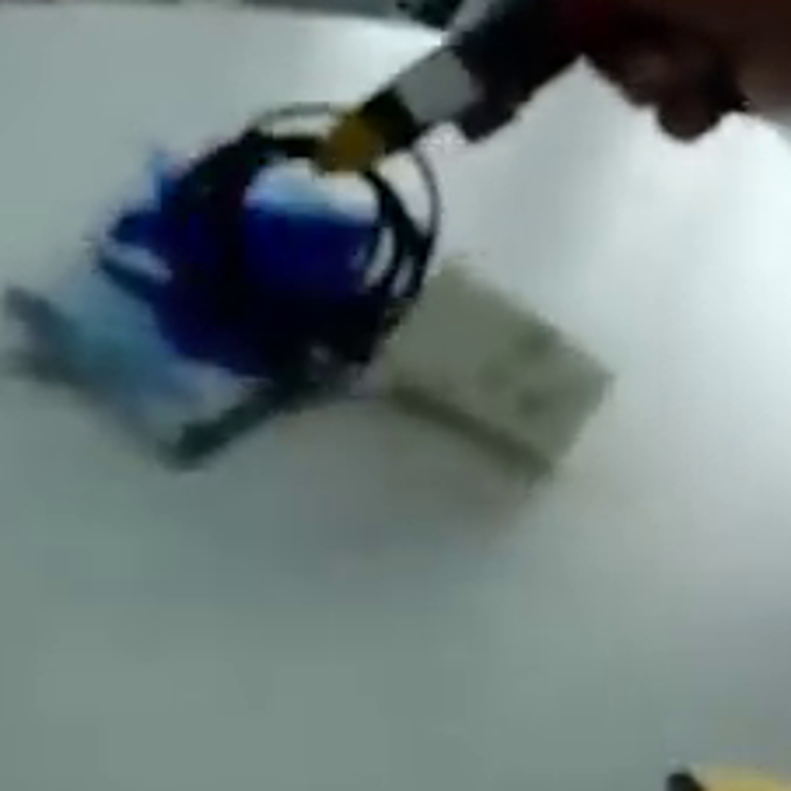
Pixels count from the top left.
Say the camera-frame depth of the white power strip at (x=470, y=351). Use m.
About 0.285 meters

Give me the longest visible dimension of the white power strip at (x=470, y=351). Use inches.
About 3.3 inches

